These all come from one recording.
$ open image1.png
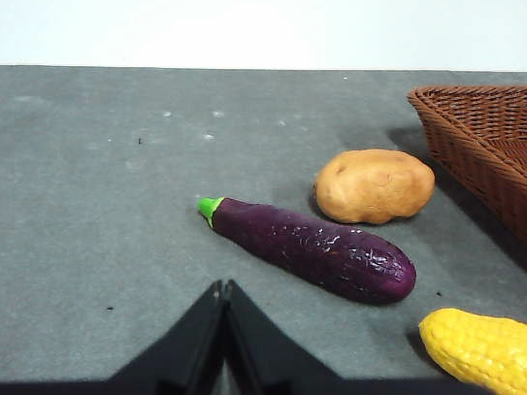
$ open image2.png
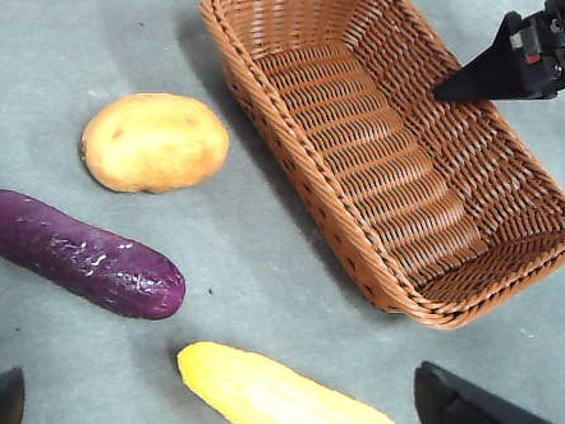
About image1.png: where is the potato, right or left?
Right
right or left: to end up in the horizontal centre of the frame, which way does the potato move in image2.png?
Right
